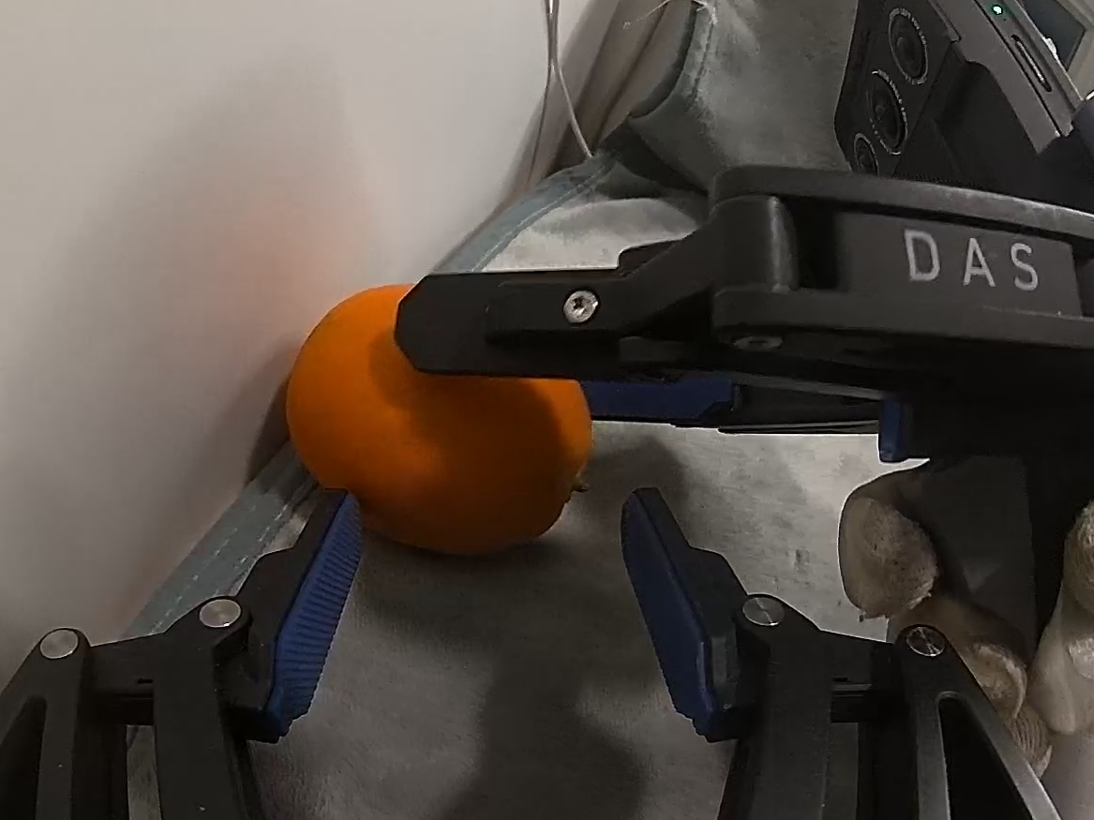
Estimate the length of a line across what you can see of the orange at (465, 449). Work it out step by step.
Real span ≈ 7.2 cm
Edge pixels: (297, 355), (563, 505)
Span in the image = √((563 - 297)² + (505 - 355)²) = 305 px
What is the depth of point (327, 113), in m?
0.11
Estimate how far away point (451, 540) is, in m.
0.13
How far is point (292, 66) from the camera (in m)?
0.09
